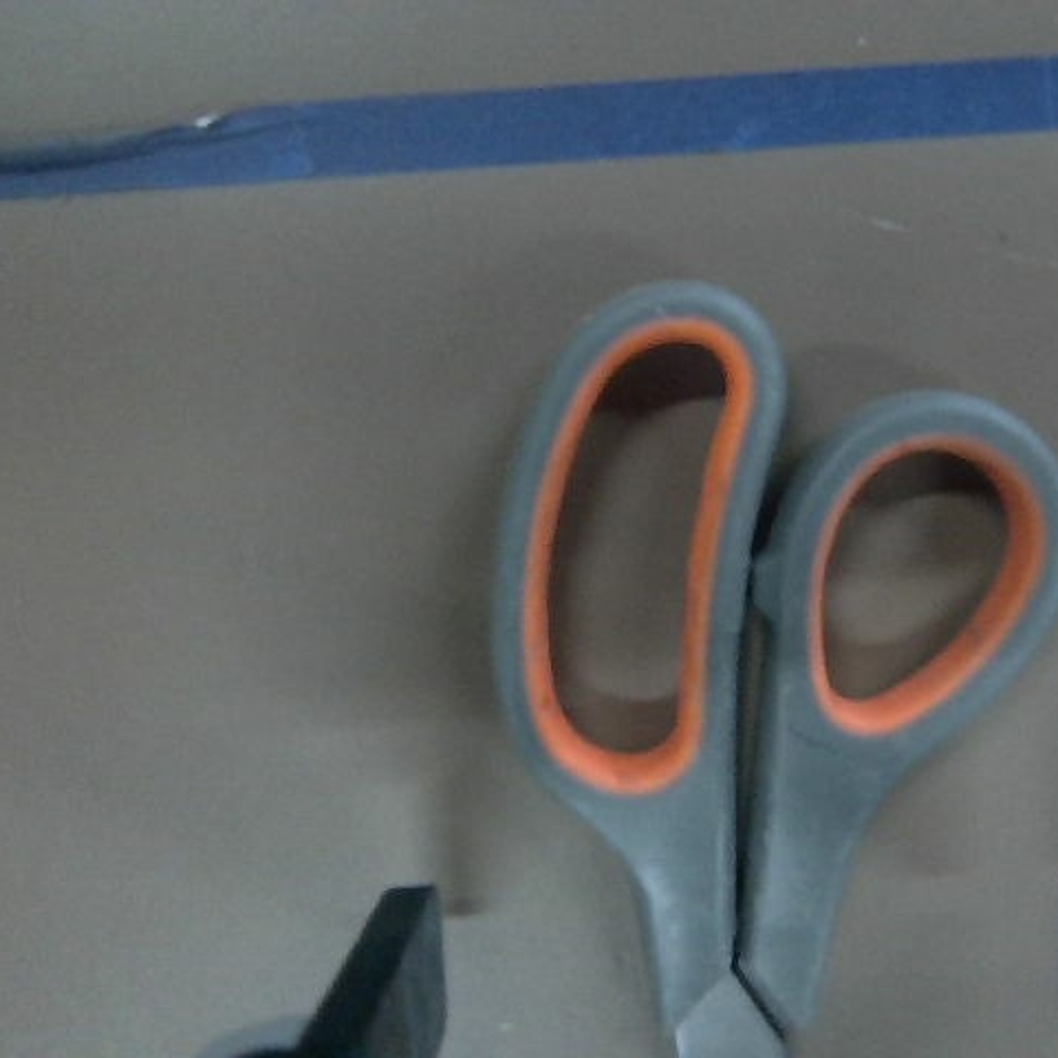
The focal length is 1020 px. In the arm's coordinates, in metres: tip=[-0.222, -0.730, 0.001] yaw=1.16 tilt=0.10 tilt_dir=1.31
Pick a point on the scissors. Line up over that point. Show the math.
Scissors: at (737, 931)
Going straight down, the gripper lands at: (746, 901)
Offset right in the image ≈ -0.003 m
Offset up in the image ≈ 0.002 m
Image right, in the arm's axes = (cos(yaw), sin(yaw)) = (cos(1.16), sin(1.16)) = (0.399, 0.917)
Image up, in the arm's axes = (-sin(yaw), cos(yaw)) = (-0.917, 0.399)
Move = offset right × image right + offset up × image up = -0.003 × (0.399, 0.917) + 0.002 × (-0.917, 0.399) = (-0.003, -0.002) m
Goal = tip + move = (-0.222, -0.730) + (-0.003, -0.002) = (-0.225, -0.732) m
Length of the move = √((-0.003)² + (-0.002)²) = 0.004 m
Already lined up (within 0.02 m)? 0.004 < 0.02, so yes
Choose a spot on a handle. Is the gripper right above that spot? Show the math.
Handle: at (657, 803)
Going straight down, the gripper lands at: (746, 901)
Offset right in the image ≈ -0.014 m
Offset up in the image ≈ 0.022 m
Image right, in the arm's axes = (cos(yaw), sin(yaw)) = (cos(1.16), sin(1.16)) = (0.399, 0.917)
Image up, in the arm's axes = (-sin(yaw), cos(yaw)) = (-0.917, 0.399)
Move = offset right × image right + offset up × image up = -0.014 × (0.399, 0.917) + 0.022 × (-0.917, 0.399) = (-0.026, -0.004) m
Goal = tip + move = (-0.222, -0.730) + (-0.026, -0.004) = (-0.248, -0.734) m
Length of the move = √((-0.026)² + (-0.004)²) = 0.026 m
Lined up (within 0.02 m)? 0.026 ≥ 0.02, so no
